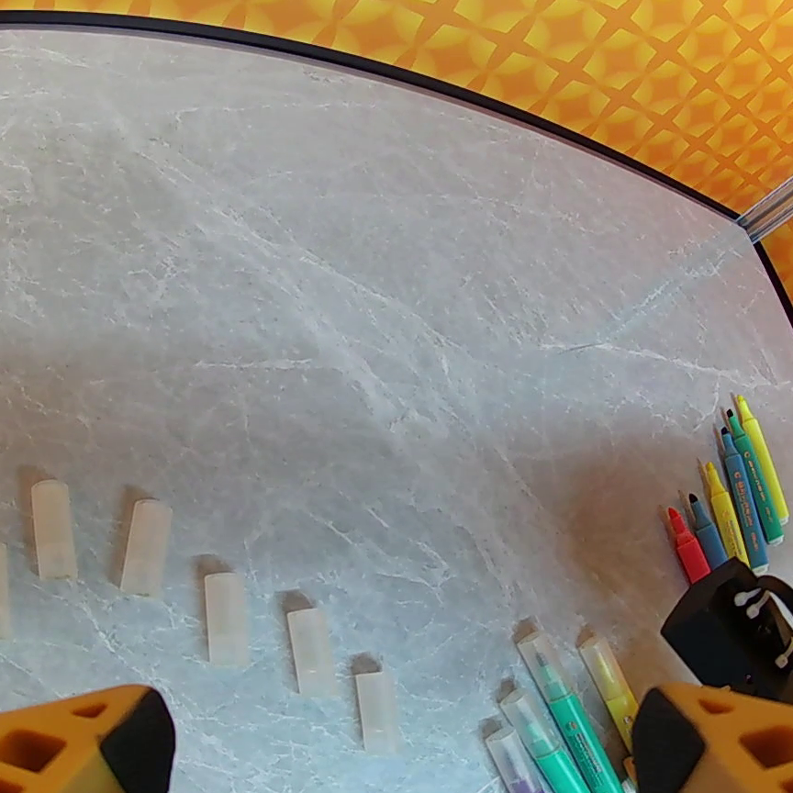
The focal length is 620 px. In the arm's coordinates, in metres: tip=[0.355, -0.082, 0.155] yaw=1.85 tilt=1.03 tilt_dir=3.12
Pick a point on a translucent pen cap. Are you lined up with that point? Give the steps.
Translucent pen cap: pixel (507, 751)
Spot straight below the gripper: (190, 697)
Error right in the picture: about 0.142 m
Error up in the picture: about -0.026 m
Picture right, in the arm's axes = (cos(yaw), sin(yaw)) = (cos(1.85), sin(1.85)) = (-0.276, 0.961)
Picture up, in the arm's axes = (-sin(yaw), cos(yaw)) = (-0.961, -0.276)
Move = error right * picture right + error up * picture up = 0.142 * (-0.276, 0.961) + (-0.026) * (-0.961, -0.276) = (-0.014, 0.144) m
Target = tip + move = (0.355, -0.082) + (-0.014, 0.144) = (0.341, 0.062) m
Distance to move = sqrt((-0.014)^2 + 0.144^2) = 0.145 m
Lined up (within 0.02 m)? 0.145 >= 0.02, so no
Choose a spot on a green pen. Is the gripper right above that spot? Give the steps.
Green pen: pixel (540, 653)
Spot straight below the gripper: (190, 697)
Error right in the picture: about 0.163 m
Error up in the picture: about 0.022 m
Picture right, in the arm's axes = (cos(yaw), sin(yaw)) = (cos(1.85), sin(1.85)) = (-0.276, 0.961)
Picture up, in the arm's axes = (-sin(yaw), cos(yaw)) = (-0.961, -0.276)
Move = error right * picture right + error up * picture up = 0.163 * (-0.276, 0.961) + 0.022 * (-0.961, -0.276) = (-0.066, 0.151) m
Target = tip + move = (0.355, -0.082) + (-0.066, 0.151) = (0.289, 0.069) m
Distance to move = sqrt((-0.066)^2 + 0.151^2) = 0.165 m
Lined up (within 0.02 m)? 0.165 >= 0.02, so no
